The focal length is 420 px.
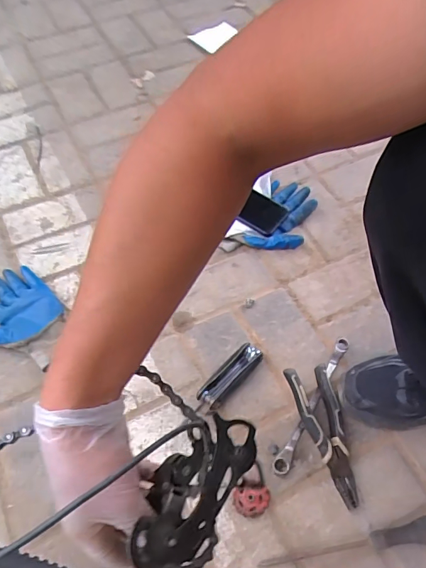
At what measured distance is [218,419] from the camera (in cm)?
33.4

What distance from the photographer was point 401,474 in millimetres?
516

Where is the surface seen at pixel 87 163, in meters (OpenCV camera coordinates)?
(-0.250, -0.236, 0.915)

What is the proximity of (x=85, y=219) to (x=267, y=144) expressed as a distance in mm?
610

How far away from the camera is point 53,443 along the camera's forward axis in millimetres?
265

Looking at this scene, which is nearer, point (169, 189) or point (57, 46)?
point (169, 189)

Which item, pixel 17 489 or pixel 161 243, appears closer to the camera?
pixel 161 243

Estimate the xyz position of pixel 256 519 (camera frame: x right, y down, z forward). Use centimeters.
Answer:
(5.6, 30.2, 49.9)

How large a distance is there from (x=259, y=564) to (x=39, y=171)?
79.9 cm

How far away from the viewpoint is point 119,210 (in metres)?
0.273

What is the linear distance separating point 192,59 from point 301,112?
0.938 metres

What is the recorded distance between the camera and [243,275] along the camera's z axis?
0.723m

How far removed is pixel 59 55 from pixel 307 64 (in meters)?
1.030

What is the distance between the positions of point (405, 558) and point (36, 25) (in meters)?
1.352

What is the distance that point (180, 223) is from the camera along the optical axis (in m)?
0.278

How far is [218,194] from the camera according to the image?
28.5 centimetres

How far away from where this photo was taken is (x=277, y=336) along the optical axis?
0.650 m

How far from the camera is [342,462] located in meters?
0.516

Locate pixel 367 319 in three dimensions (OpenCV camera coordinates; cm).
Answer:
(25.1, 6.0, 66.6)

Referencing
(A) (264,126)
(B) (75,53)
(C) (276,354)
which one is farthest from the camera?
(B) (75,53)

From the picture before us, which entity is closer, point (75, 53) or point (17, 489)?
point (17, 489)

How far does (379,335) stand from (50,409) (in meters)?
0.532

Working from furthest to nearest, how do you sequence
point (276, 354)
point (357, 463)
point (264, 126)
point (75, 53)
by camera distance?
point (75, 53) > point (276, 354) > point (357, 463) > point (264, 126)
